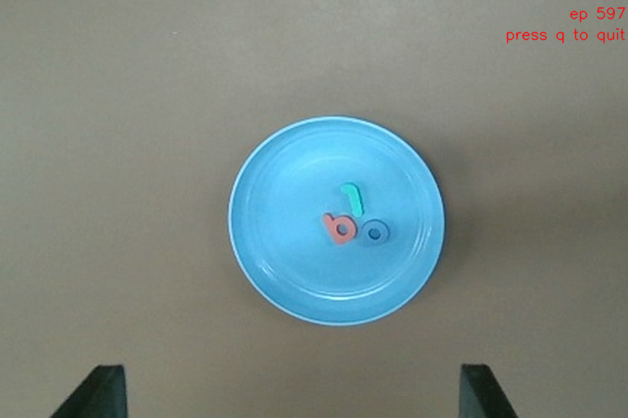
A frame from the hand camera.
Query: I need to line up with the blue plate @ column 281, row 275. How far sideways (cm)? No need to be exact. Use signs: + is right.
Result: -4
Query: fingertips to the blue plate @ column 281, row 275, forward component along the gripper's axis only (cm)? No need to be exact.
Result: 37
